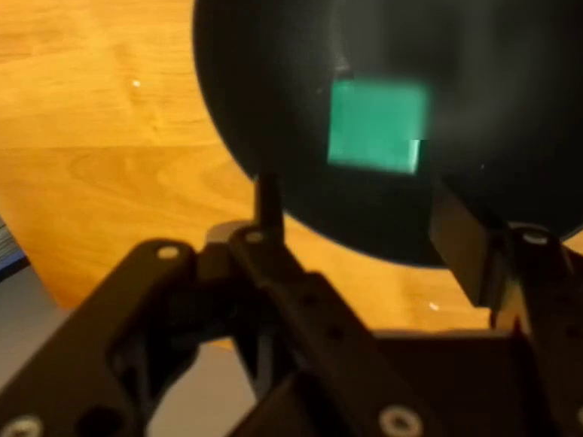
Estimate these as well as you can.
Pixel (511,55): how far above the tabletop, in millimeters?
0 mm
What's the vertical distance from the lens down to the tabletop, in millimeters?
247 mm
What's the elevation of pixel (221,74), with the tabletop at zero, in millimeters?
42 mm
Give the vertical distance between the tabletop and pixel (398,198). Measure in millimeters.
25 mm
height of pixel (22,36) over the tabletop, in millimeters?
0 mm
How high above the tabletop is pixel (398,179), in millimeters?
17 mm
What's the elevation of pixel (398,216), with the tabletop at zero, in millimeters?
34 mm
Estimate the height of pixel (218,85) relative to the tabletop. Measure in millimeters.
45 mm
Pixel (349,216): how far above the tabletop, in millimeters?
43 mm
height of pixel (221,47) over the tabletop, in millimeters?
40 mm
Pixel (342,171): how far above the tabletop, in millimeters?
23 mm
